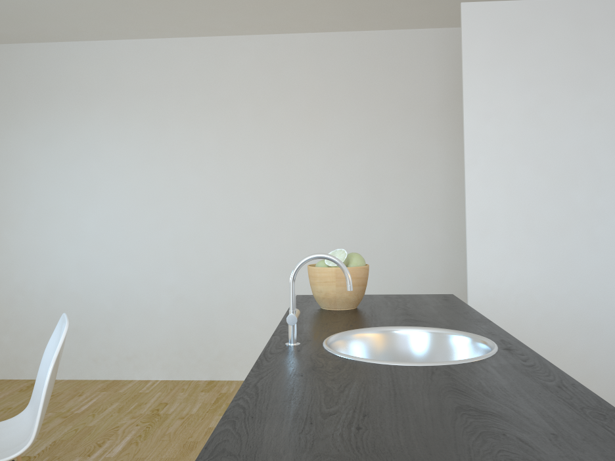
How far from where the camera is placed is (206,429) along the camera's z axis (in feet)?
11.6

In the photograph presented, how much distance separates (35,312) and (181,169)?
64.4 inches

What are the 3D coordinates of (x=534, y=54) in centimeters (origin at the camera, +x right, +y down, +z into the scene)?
(121, -94, 306)

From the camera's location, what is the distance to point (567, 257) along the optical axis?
3.07 meters

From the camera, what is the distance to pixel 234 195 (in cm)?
455

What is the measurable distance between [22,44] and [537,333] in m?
4.35

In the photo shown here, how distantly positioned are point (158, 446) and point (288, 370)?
244 centimetres

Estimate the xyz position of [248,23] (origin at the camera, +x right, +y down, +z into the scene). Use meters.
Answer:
(-0.44, -1.54, 4.23)

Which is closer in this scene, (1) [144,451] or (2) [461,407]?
(2) [461,407]

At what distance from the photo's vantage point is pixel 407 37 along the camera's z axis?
444 centimetres

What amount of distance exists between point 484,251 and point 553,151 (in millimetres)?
644

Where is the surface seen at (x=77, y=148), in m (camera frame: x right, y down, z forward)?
(-1.84, -0.66, 4.62)

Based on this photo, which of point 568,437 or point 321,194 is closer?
point 568,437

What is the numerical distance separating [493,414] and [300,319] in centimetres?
90

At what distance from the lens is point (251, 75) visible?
178 inches

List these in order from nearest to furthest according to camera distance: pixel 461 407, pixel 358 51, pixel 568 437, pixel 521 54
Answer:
pixel 568 437 < pixel 461 407 < pixel 521 54 < pixel 358 51

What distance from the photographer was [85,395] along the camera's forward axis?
13.9ft

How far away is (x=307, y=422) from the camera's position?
0.86 m

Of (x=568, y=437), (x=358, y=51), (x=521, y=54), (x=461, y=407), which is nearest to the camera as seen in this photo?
(x=568, y=437)

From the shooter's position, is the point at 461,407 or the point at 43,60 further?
the point at 43,60

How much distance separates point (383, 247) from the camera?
4.48m

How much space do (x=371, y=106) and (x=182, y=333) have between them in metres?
2.31

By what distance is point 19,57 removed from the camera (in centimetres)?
463
